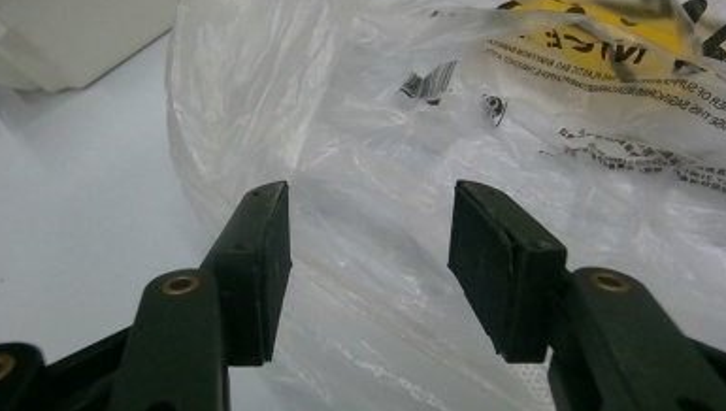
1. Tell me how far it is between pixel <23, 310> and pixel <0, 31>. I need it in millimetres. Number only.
156
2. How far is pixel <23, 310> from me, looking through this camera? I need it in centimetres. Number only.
19.0
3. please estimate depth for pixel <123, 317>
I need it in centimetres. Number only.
18.1
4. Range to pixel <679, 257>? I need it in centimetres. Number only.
16.3
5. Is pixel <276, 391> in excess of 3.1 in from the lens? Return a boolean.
true
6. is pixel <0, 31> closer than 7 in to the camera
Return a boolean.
false
